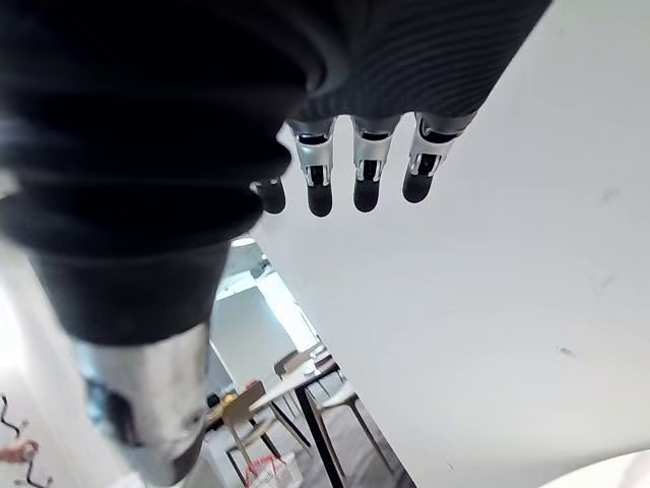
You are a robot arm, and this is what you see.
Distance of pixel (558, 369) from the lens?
Approx. 494 millimetres
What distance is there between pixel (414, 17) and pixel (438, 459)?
Approx. 794 millimetres
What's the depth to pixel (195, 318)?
Approx. 67 millimetres
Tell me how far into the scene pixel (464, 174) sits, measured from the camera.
Approx. 512 millimetres
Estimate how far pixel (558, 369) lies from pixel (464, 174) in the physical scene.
Approx. 352 millimetres
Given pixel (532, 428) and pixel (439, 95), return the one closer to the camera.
Pixel (439, 95)
